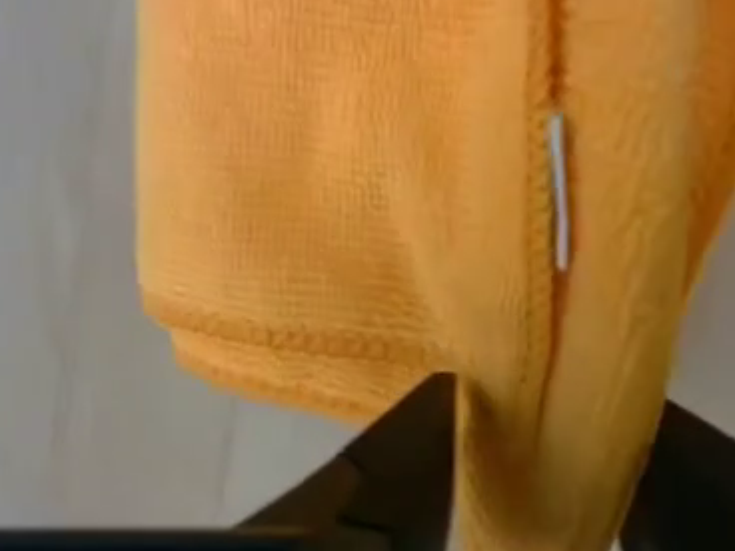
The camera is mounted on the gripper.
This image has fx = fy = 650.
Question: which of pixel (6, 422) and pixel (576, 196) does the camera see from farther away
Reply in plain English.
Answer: Pixel (6, 422) is the more distant one.

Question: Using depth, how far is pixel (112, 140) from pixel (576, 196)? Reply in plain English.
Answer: Around 12cm, point to point.

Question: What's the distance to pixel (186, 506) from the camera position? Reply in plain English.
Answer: The depth is 17cm.

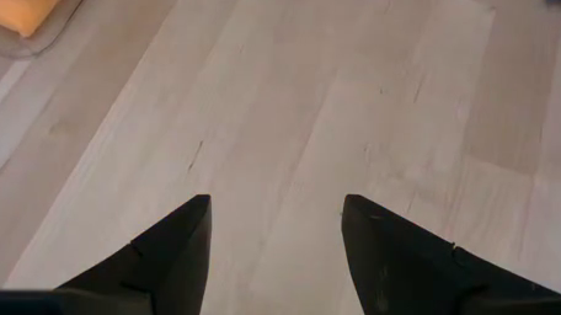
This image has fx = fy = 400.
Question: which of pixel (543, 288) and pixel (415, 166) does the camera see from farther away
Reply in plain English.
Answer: Pixel (415, 166) is the more distant one.

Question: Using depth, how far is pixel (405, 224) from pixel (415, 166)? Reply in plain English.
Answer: Around 19cm, point to point.

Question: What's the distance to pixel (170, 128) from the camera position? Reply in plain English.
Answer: The depth is 27cm.

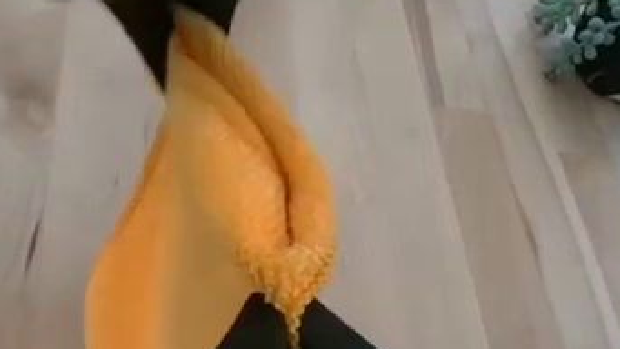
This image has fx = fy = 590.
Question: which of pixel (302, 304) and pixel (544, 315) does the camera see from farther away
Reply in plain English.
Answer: Pixel (544, 315) is the more distant one.

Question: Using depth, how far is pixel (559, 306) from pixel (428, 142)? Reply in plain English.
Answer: Around 13cm, point to point.

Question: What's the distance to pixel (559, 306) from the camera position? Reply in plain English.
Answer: The depth is 36cm.

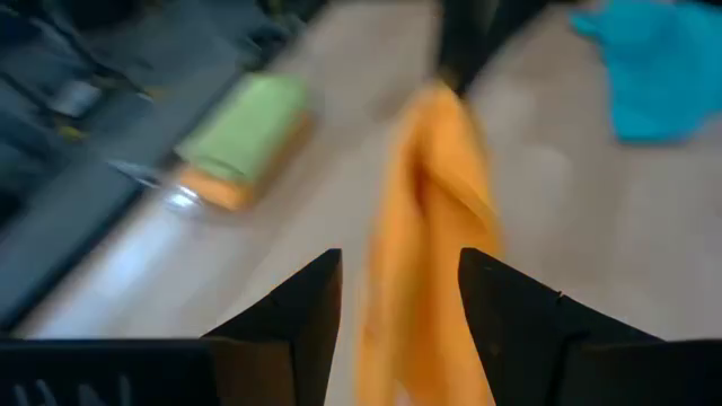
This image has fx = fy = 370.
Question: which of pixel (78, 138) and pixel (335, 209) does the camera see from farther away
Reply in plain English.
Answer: Pixel (78, 138) is the more distant one.

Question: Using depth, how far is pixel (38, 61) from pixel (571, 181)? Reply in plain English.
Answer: Around 369cm, point to point.

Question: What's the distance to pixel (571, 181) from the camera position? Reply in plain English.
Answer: The depth is 33cm.

